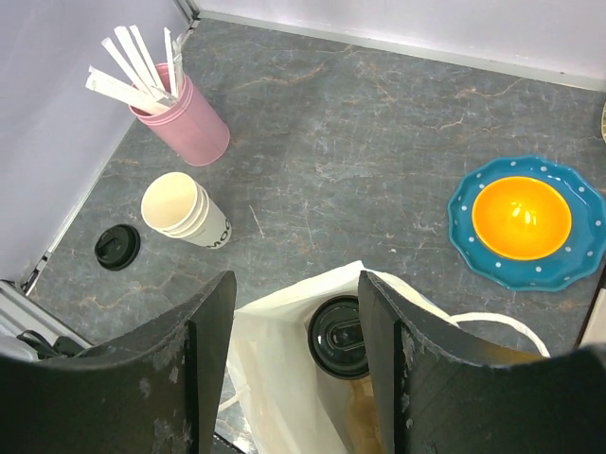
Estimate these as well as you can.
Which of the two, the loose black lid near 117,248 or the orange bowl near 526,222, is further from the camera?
loose black lid
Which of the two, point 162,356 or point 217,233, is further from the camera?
point 217,233
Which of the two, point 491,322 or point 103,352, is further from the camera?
point 491,322
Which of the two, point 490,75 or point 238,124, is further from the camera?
point 238,124
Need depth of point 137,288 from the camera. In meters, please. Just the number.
0.649
